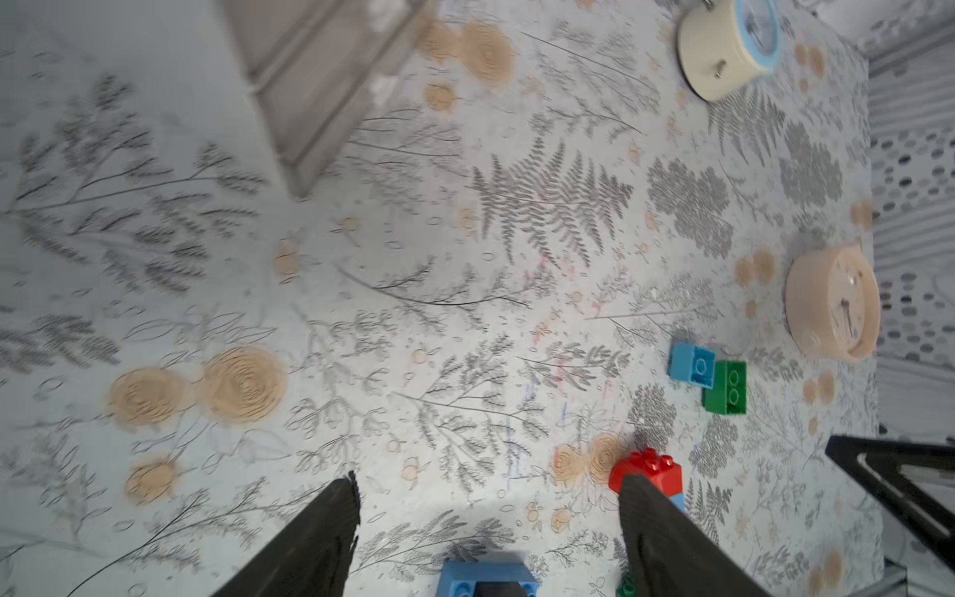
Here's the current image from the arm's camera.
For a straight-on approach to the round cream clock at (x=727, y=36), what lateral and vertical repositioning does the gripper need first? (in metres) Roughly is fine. right by 0.22 meters / up by 0.15 meters
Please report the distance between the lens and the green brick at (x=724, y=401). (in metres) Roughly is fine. 0.31 meters
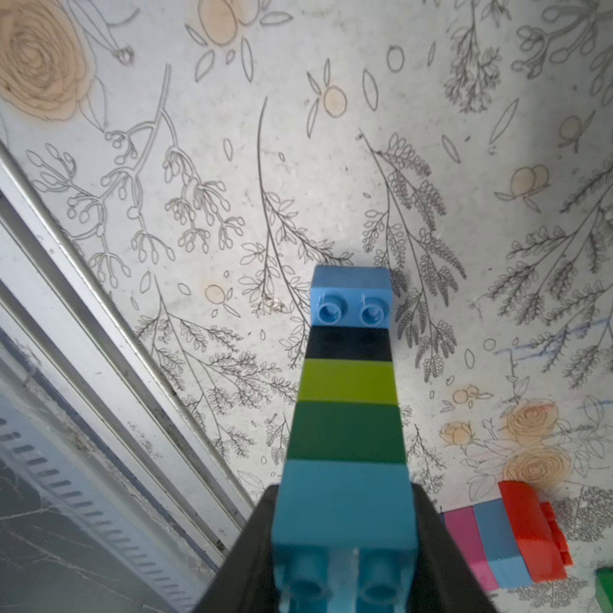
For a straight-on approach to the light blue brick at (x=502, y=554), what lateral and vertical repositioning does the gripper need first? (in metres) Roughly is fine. right by 0.09 meters / down by 0.12 meters
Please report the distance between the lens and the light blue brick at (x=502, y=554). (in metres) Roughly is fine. 0.19 meters
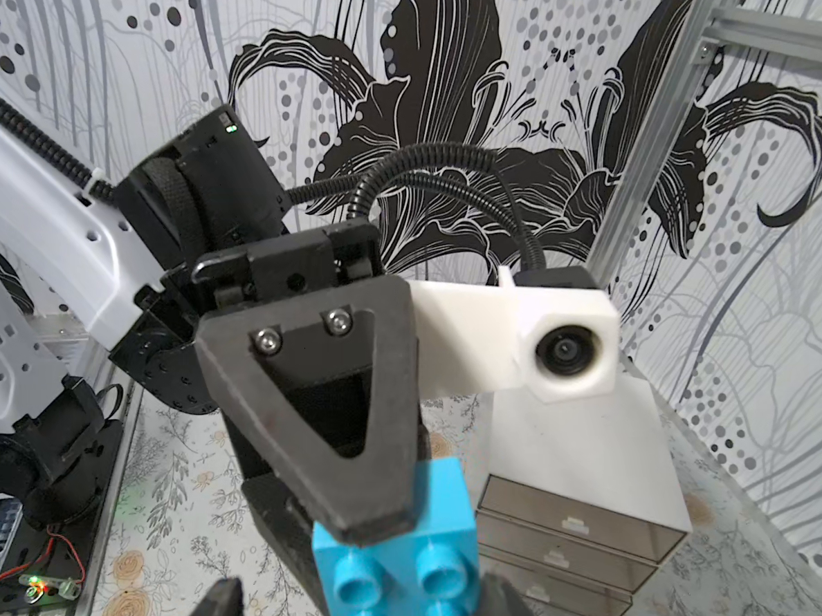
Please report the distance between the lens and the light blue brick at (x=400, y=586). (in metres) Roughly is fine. 0.09 meters
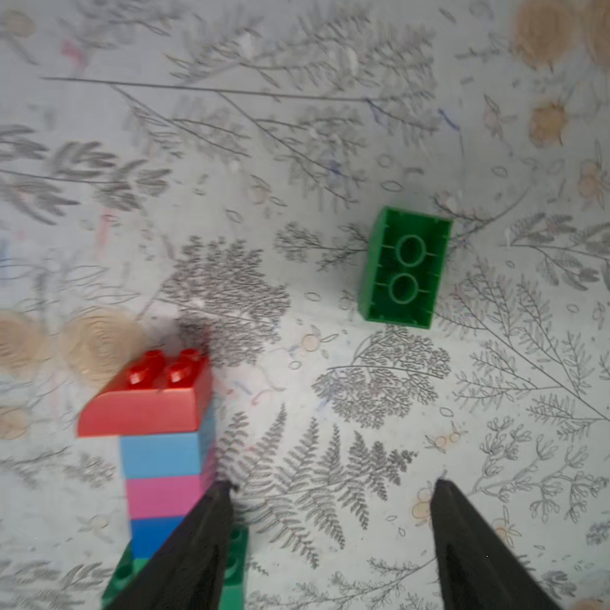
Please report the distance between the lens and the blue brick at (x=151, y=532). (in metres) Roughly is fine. 0.15 meters
